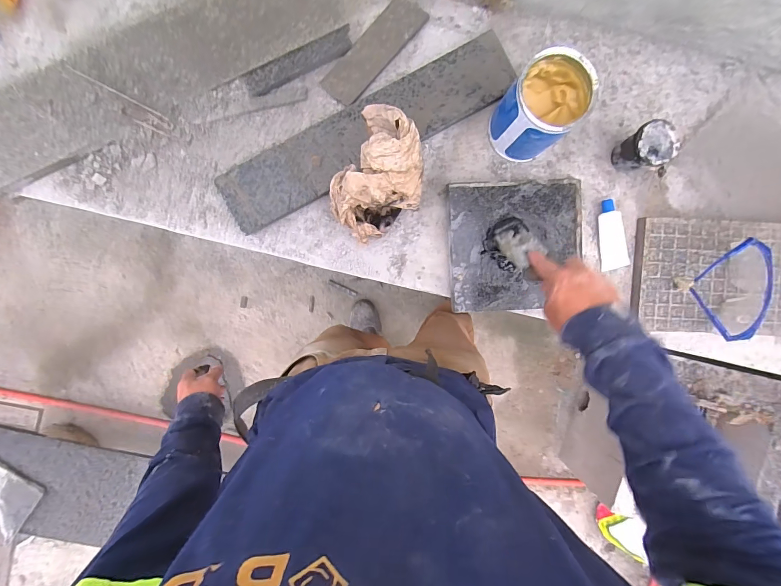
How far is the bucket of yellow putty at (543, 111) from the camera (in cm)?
49.7
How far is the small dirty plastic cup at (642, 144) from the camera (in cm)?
54.0
